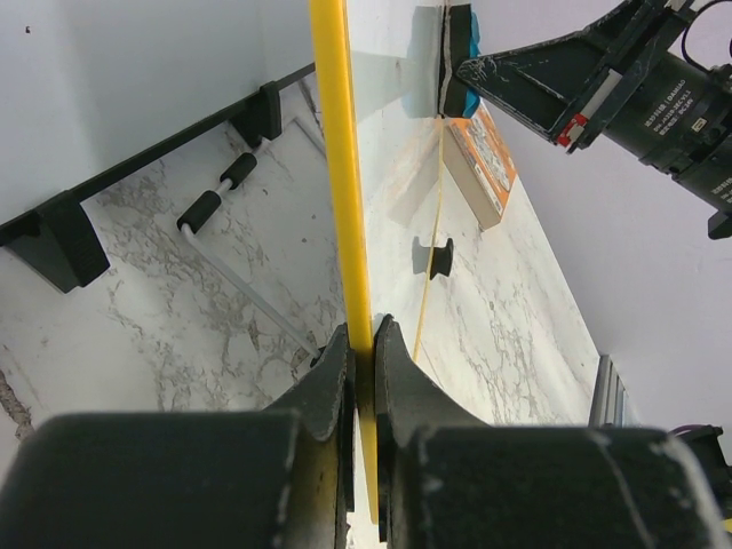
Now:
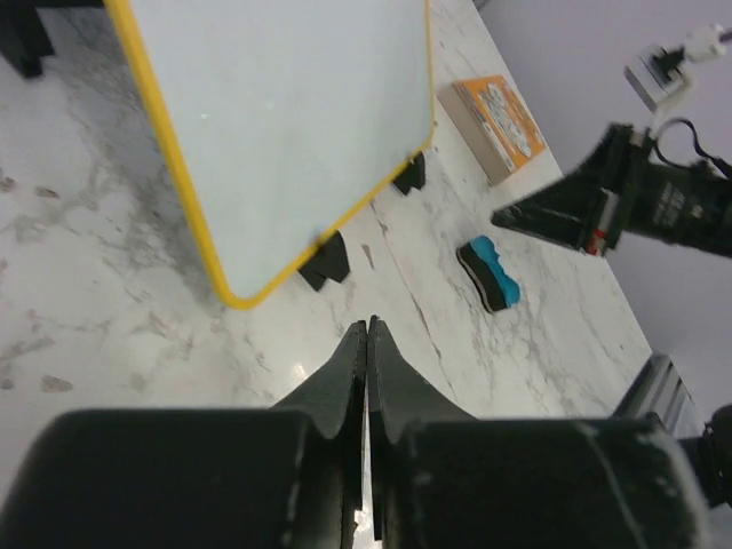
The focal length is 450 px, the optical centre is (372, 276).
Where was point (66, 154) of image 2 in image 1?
[126, 380]
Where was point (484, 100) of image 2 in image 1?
[471, 135]
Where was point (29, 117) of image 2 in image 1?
[75, 344]
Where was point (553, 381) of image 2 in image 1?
hidden
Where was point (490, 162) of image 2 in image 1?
[480, 206]
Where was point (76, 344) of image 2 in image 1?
out of view
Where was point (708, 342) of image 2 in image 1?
[643, 344]
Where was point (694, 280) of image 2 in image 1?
[636, 291]
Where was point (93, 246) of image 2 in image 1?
hidden
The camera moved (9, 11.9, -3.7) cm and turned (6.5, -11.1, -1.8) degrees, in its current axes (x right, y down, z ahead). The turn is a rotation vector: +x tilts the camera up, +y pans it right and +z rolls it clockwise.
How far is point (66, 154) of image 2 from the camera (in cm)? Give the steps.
In image 1: (126, 380)
Lens distortion: small
Without the rotation = (126, 380) rotated by (-6.5, 11.1, 1.8) degrees = (220, 418)
Disparity in y = 418 - 154 = 264 px
Pixels from centre = 418 - 276 = 142 px
Depth = (focal length × move down - pixels from centre × move ahead) / disparity = (450 × 11.9 - 142 × (-3.7)) / 264 = (5355 - (-525.4)) / 264 = 5880.4 / 264 = 22.3 cm
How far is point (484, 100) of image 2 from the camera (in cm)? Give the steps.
In image 1: (471, 135)
Lens distortion: small
Without the rotation = (471, 135) rotated by (-6.5, 11.1, 1.8) degrees = (567, 187)
Disparity in y = 187 - 100 = 87 px
Pixels from centre = 187 - 276 = -89 px
Depth = (focal length × move down - pixels from centre × move ahead) / disparity = (450 × 11.9 - (-89) × (-3.7)) / 87 = (5355 - 329.3) / 87 = 5025.7 / 87 = 57.8 cm
